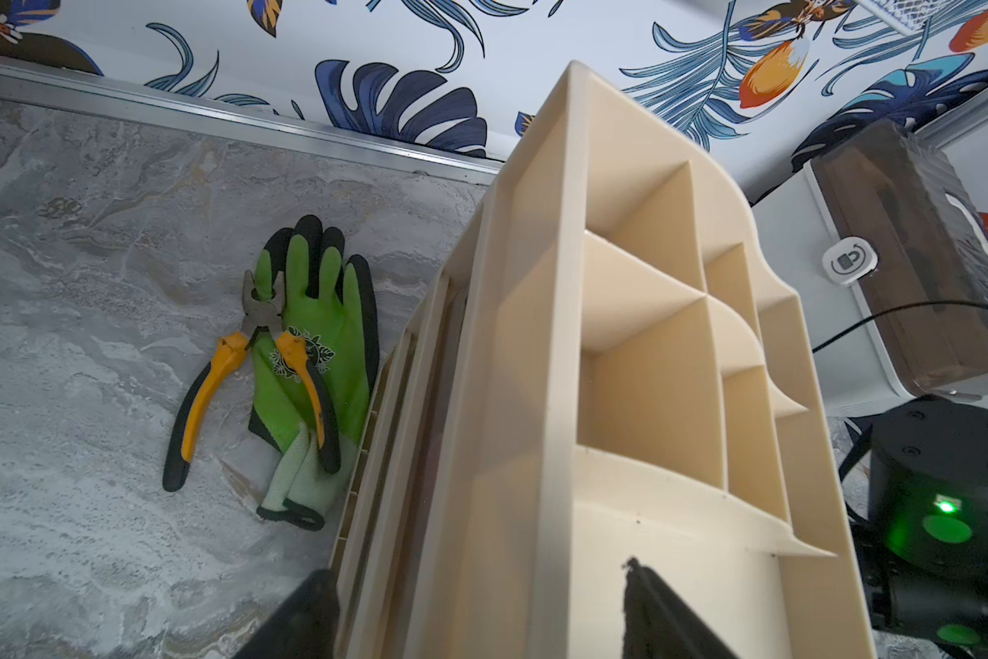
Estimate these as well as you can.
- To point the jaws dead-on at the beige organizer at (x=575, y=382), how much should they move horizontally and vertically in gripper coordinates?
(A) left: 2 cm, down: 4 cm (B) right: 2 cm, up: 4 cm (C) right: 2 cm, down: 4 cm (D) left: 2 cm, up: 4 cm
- B
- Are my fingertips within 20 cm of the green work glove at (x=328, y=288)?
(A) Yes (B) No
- B
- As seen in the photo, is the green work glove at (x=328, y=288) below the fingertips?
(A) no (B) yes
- A
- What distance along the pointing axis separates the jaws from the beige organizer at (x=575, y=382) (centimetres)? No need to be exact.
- 2 cm
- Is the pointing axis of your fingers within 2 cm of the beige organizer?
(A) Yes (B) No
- B
